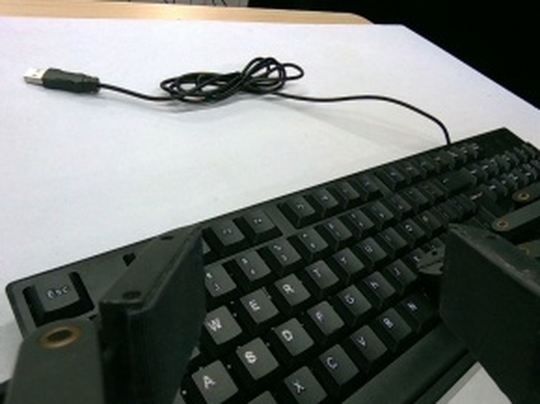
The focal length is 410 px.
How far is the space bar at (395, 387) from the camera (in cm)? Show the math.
Physical size ≈ 1.6 cm
Edges: (382, 372), (409, 402)
Apparent size = √((409 - 382)² + (402 - 372)²) = 40 px
Depth = focal length · physical size / apparent size = 410 · 1.6 / 40 = 16.4 cm
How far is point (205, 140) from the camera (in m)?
0.281
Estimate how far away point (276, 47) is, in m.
0.433
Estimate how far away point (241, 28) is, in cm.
44.6
